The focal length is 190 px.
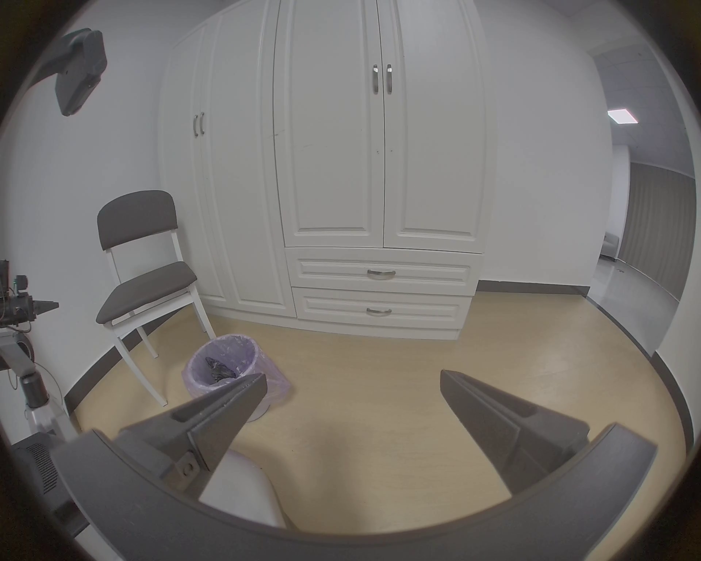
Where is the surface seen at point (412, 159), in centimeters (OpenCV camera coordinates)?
(20.5, -40.1, 54.4)

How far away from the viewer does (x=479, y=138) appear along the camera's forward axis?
1.521 feet

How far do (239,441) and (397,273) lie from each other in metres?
0.815

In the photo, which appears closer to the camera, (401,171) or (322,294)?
(401,171)

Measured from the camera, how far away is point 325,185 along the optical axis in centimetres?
62.7

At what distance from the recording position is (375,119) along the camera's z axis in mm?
502

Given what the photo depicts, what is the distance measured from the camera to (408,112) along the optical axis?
0.474m

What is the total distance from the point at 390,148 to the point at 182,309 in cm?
161.2

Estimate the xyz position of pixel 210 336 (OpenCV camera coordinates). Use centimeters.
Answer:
(-55.5, 21.9, 62.8)

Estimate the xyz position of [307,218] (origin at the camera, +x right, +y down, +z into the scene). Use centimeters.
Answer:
(-16.1, -23.7, 69.2)

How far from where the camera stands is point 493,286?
3.988ft

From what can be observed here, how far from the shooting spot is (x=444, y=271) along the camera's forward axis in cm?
68.7

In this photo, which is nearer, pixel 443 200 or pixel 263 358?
pixel 263 358

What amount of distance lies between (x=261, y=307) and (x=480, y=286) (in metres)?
1.464

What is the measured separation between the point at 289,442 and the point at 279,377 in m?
0.215

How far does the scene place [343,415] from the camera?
55.0cm

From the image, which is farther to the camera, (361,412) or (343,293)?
(343,293)

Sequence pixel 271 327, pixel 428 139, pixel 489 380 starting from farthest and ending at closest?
pixel 271 327, pixel 489 380, pixel 428 139

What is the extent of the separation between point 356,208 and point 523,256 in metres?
1.320

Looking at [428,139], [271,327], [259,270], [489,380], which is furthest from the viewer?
[271,327]

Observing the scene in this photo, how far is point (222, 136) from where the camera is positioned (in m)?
0.576

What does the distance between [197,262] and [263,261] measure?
477mm

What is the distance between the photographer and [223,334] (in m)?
0.911
